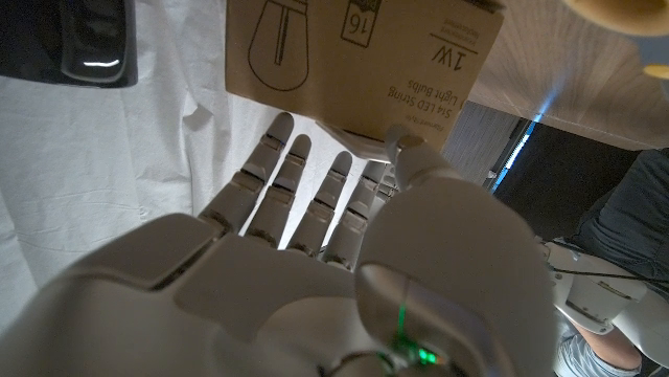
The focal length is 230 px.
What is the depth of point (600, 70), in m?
0.169
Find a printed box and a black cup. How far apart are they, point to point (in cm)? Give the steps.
Printed box: at (355, 63), depth ≈ 13.7 cm
Black cup: at (94, 42), depth ≈ 10.9 cm
Offset in the image plane ≈ 12.6 cm
Depth offset = 13.7 − 10.9 = 2.8 cm
Straight-line distance = √(offset in the image plane² + depth offset²) = √(12.6² + 2.8²) = 12.9 cm
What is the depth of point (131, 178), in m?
0.549
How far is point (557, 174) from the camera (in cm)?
147.5
